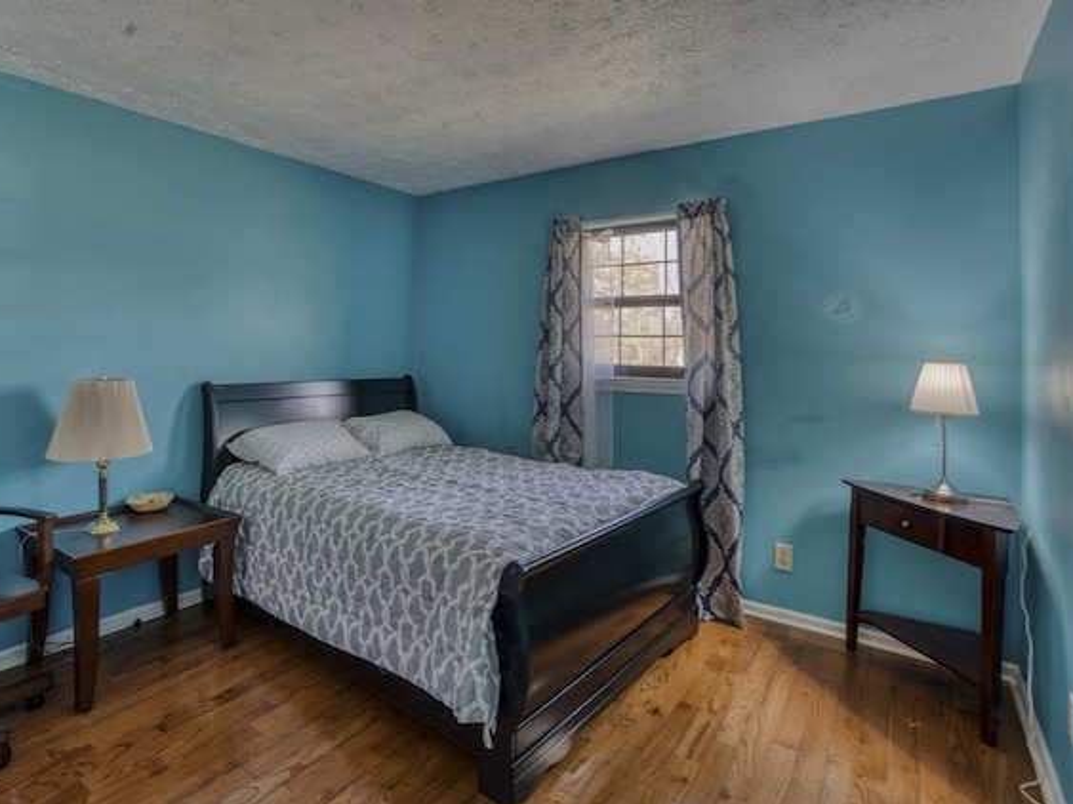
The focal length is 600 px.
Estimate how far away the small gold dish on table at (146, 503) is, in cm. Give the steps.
Edge pixels: (124, 503), (175, 497)
True span ≈ 23.7 cm
Span in the image = sqrt((175 - 124)^2 + (503 - 497)^2) = 51 px
Depth = focal length * true span / span in the image = 600 * 23.7 / 51 = 278.8 cm
